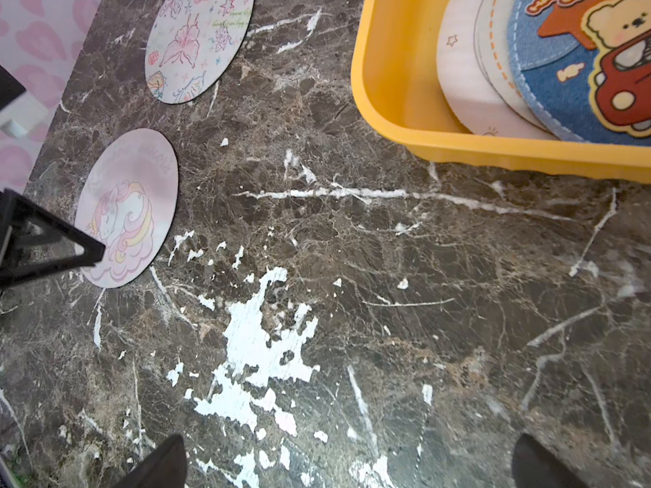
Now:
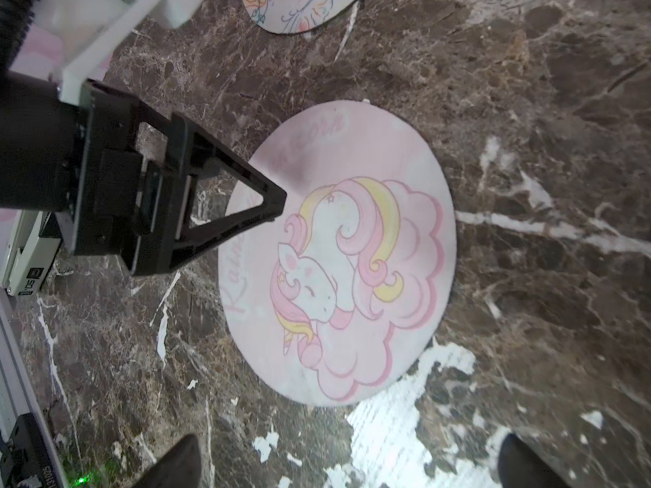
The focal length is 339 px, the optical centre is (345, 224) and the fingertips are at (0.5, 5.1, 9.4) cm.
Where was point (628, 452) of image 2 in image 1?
[351, 293]
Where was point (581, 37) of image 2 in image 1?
[323, 92]
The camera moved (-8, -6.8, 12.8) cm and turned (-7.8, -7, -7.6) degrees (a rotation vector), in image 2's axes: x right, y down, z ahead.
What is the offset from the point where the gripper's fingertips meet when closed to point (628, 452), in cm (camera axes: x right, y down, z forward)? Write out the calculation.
Match in image 1: (351, 293)
Lens distortion: small
Without the rotation = (351, 293) rotated by (7.8, 7, 7.6) degrees = (386, 249)
Disparity in x = 386 − 628 = -242 px
Pixels from centre = 386 − 345 = 41 px
Depth = (focal length × move right − pixels from centre × move ahead) / disparity = (339 × (-8) − 41 × 12.8) / (-242) = (-2712 − 524.8) / (-242) = -3236.8 / (-242) = 13.4 cm
Right of the camera ≈ 11.2 cm
Down from the camera ≈ 8.4 cm
From the fingertips = (right, down, depth) − fingertips = (11.2, 8.4, 13.4) − (0.5, 5.1, 9.4) = (10.7, 3.3, 4.0) cm
Would the fingertips close on that exact spot? no
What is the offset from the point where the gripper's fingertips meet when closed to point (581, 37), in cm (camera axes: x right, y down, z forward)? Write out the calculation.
Match in image 1: (323, 92)
Lens distortion: small
Without the rotation = (323, 92) rotated by (7.8, 7, 7.6) degrees = (386, 36)
Disparity in x = 386 − 581 = -195 px
Pixels from centre = 386 − 345 = 41 px
Depth = (focal length × move right − pixels from centre × move ahead) / disparity = (339 × (-8) − 41 × 12.8) / (-195) = (-2712 − 524.8) / (-195) = -3236.8 / (-195) = 16.6 cm
Right of the camera ≈ 11.6 cm
Down from the camera ≈ -8.6 cm
From the fingertips = (right, down, depth) − fingertips = (11.6, -8.6, 16.6) − (0.5, 5.1, 9.4) = (11.1, -13.7, 7.2) cm
Would the fingertips close on that exact spot? no
